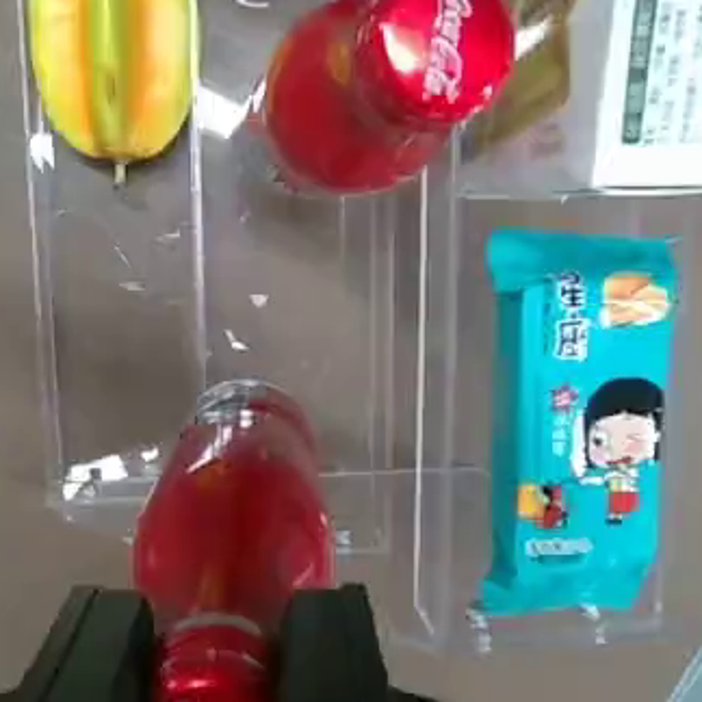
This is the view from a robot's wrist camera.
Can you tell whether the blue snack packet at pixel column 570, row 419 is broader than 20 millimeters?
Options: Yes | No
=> Yes
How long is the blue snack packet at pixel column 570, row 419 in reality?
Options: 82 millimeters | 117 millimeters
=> 117 millimeters
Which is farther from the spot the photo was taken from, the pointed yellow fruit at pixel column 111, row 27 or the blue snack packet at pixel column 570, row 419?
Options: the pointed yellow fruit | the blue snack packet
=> the pointed yellow fruit
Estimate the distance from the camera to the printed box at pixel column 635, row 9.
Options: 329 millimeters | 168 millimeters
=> 168 millimeters
